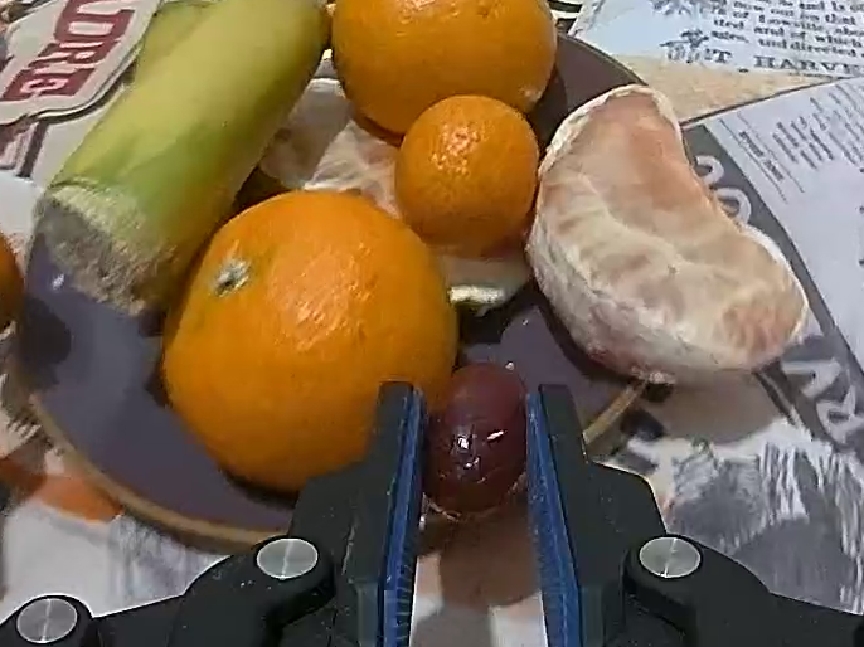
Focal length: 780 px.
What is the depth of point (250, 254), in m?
0.15
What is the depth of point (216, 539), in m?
0.16
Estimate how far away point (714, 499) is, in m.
0.15
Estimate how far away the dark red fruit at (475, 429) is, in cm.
12.8
